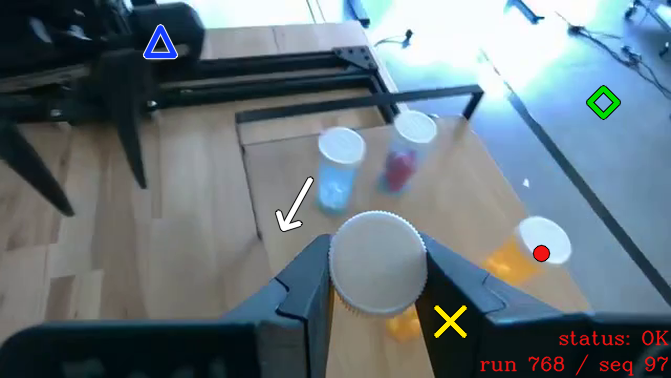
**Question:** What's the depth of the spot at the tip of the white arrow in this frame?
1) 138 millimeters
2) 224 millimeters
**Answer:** 2)

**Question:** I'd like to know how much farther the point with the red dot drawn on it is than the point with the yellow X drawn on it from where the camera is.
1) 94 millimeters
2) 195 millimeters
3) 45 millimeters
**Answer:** 1)

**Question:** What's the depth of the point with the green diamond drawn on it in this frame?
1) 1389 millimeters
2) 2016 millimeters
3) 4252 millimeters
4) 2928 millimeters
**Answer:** 2)

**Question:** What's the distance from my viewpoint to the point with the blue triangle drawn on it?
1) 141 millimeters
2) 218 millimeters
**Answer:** 2)

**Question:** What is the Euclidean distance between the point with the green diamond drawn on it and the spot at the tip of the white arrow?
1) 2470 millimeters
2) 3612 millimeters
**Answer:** 1)

